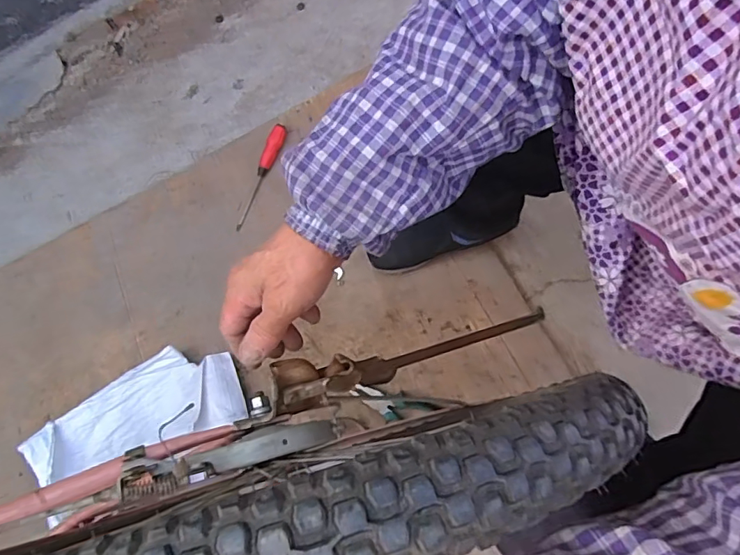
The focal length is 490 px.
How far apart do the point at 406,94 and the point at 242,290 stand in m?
0.187

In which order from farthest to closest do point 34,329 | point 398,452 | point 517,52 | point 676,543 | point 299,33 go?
point 299,33 → point 34,329 → point 517,52 → point 676,543 → point 398,452

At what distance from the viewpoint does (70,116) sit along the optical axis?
106.4 centimetres

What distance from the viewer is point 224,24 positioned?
1.075m

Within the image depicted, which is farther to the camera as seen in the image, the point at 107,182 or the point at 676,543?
the point at 107,182

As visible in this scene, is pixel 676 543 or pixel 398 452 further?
pixel 676 543

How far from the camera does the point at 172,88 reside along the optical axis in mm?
1057

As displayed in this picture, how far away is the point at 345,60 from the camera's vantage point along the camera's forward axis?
100.8cm

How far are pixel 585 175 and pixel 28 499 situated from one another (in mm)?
518

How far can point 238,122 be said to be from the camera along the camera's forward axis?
999 mm

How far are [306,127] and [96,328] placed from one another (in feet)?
1.933

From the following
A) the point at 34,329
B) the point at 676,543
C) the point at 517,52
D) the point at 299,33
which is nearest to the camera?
the point at 676,543

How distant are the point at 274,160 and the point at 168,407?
49.7 centimetres

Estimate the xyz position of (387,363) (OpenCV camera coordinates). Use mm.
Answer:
(11, 73, 450)

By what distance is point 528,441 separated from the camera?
221 millimetres

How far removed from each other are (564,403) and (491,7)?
230 millimetres

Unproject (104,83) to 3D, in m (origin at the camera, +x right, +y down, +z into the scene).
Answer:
(-0.640, -0.468, 1.069)

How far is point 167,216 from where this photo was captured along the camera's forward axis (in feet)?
3.149

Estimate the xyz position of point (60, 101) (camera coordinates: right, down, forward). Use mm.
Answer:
(-751, -428, 1064)

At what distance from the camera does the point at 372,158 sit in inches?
13.03

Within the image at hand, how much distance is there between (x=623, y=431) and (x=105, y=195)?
3.513 feet

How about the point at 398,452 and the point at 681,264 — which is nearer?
the point at 398,452

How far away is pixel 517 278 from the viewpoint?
874 millimetres
